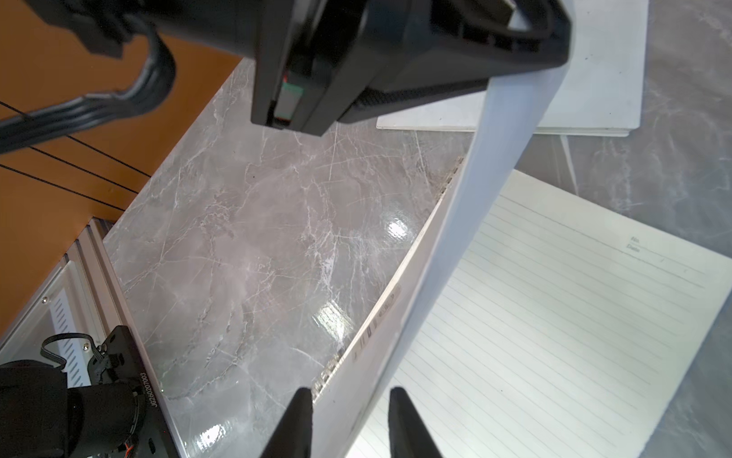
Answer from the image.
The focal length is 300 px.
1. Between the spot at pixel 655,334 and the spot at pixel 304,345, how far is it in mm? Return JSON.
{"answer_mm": 262}
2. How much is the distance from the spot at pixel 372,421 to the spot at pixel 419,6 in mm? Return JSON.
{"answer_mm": 260}
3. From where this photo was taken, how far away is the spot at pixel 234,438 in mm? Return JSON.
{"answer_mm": 280}
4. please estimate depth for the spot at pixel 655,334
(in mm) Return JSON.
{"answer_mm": 206}
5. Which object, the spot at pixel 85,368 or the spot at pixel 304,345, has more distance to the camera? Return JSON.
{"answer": "spot at pixel 85,368"}
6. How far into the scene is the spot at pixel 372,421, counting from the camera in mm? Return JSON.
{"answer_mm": 244}
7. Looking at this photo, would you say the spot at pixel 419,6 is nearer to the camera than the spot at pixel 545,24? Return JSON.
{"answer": true}
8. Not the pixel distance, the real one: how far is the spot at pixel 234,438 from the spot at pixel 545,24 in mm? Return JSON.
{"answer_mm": 358}
